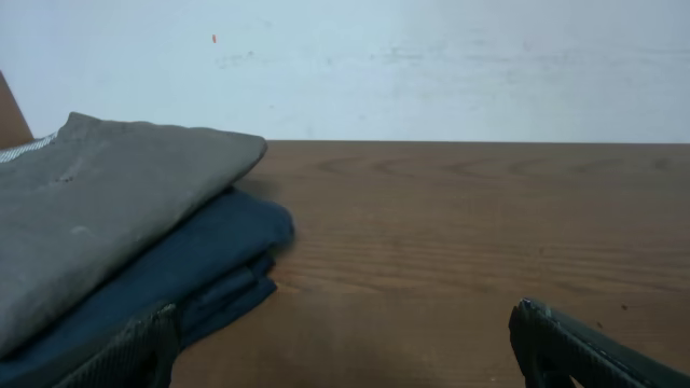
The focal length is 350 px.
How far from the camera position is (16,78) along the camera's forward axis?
57.2 centimetres

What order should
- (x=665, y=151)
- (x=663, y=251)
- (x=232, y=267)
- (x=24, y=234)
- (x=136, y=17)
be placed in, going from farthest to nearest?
(x=665, y=151) → (x=136, y=17) → (x=663, y=251) → (x=232, y=267) → (x=24, y=234)

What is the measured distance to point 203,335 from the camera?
0.277 m

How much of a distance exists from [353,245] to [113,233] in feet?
0.720

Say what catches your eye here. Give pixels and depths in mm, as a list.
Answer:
- pale wall (431, 65): 549 mm
- navy garment (205, 259): 274 mm
- grey shorts (97, 205): 243 mm

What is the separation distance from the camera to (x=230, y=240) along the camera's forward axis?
296 mm

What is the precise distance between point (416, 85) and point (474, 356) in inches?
16.70

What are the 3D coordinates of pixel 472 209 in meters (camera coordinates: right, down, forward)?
(0.157, 0.018, 0.438)

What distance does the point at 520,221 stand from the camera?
0.416 m

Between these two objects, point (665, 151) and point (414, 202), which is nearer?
point (414, 202)

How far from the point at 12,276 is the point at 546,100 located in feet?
2.218

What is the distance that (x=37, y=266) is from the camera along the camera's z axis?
0.648 feet

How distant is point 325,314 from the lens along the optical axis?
0.300m

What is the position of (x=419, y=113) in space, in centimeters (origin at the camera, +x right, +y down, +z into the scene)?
(12.3, -13.7, 59.1)

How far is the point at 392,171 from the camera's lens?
1.714ft

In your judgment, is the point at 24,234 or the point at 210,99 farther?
the point at 210,99

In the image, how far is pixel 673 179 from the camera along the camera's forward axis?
1.662 ft
